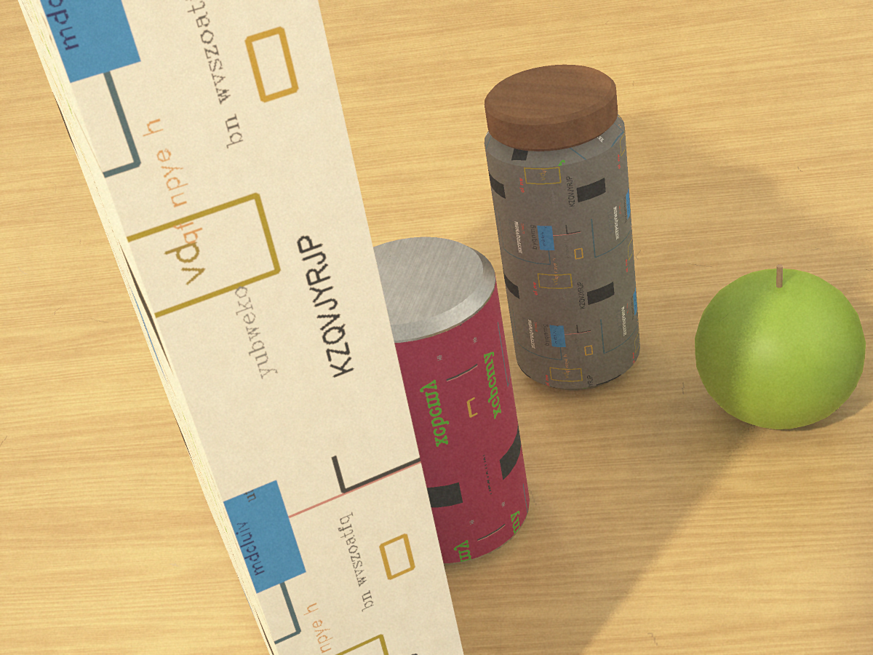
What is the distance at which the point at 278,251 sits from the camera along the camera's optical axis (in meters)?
0.263

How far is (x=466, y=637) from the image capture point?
17.43 inches

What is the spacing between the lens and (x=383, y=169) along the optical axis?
769mm

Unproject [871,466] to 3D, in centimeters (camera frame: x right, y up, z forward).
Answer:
(18.1, -5.8, 48.2)

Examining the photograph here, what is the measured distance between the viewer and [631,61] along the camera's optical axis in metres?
0.847

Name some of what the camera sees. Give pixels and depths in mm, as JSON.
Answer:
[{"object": "jar", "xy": [564, 224], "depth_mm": 492}]

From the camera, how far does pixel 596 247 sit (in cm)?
50.1

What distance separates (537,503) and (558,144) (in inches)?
5.98

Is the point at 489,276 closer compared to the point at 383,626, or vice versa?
the point at 383,626

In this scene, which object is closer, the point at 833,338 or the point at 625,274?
the point at 833,338

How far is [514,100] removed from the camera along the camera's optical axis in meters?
0.486

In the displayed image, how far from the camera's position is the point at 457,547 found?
463mm

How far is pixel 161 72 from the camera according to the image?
23.2cm

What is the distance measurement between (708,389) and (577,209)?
0.320 feet

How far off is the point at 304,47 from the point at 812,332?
0.969 ft

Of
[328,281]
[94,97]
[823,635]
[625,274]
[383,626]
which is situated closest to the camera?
[94,97]

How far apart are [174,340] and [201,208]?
0.107 ft

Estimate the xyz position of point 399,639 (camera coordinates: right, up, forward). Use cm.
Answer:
(-1.1, -9.2, 34.3)
